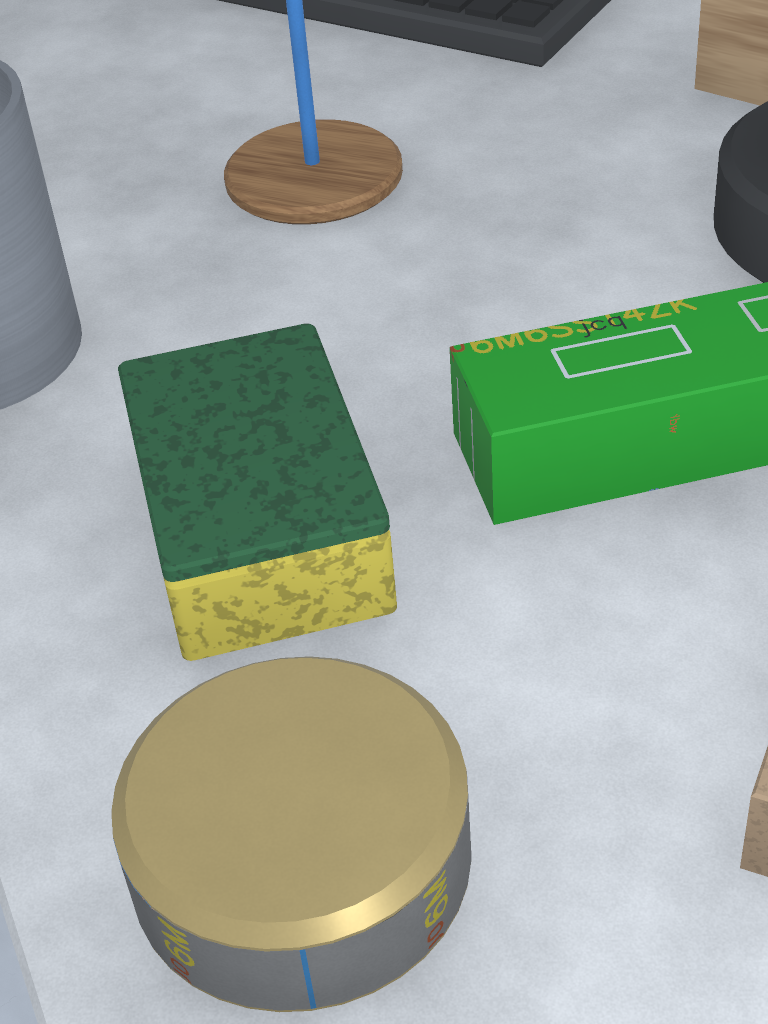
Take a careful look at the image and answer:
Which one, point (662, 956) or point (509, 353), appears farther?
point (509, 353)

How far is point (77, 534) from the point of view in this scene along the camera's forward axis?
0.484 m

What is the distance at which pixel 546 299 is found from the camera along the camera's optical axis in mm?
559

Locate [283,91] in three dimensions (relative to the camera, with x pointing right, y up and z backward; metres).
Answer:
(-0.045, 0.188, -0.689)

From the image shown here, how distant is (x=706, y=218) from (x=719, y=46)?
0.101 meters

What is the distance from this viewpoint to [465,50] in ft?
2.306

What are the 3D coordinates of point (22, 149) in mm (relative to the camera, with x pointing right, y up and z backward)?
(-117, 117, -496)

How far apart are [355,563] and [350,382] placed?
117 millimetres

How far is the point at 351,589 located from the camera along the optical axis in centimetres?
43.6

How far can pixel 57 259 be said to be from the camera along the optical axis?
53.1 cm

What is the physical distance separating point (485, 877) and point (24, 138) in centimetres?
28.0

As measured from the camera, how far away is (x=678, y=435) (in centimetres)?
46.6

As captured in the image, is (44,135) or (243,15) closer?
(44,135)

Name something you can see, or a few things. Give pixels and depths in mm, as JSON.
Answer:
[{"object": "can", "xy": [294, 832], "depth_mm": 353}]

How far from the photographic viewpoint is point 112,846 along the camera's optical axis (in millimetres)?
396

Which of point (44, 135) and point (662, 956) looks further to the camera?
point (44, 135)

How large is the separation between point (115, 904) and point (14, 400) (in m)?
0.212

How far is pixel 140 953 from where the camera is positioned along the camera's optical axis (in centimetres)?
37.2
